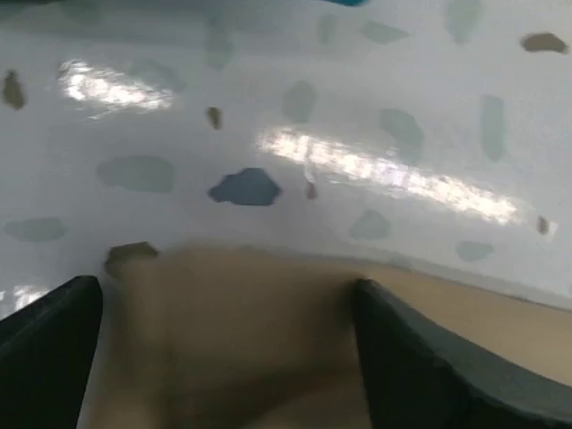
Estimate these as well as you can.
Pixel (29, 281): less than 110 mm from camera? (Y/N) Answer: N
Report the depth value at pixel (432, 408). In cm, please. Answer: 9.2 cm
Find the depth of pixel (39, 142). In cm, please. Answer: 14.3 cm
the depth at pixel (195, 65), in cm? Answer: 14.6 cm
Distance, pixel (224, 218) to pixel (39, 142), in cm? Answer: 5.5 cm
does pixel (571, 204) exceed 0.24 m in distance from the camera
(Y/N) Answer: N
